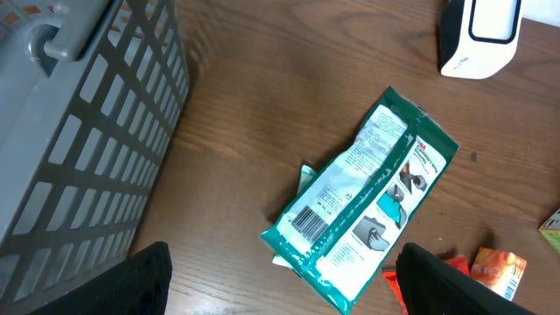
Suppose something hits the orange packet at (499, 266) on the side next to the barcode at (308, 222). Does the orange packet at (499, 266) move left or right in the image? Right
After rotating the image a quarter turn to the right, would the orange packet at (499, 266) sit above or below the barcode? Below
